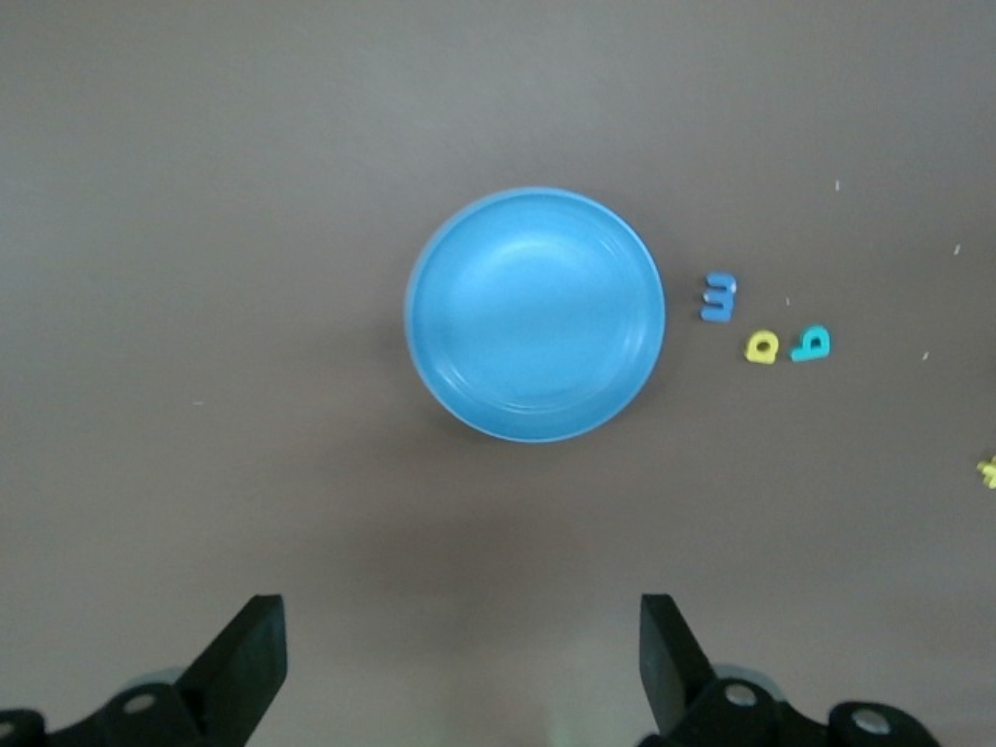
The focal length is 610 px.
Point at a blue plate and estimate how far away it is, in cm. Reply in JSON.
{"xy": [534, 310], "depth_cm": 47.9}
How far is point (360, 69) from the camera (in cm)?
43.3
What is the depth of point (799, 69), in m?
0.434
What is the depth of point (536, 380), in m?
0.494
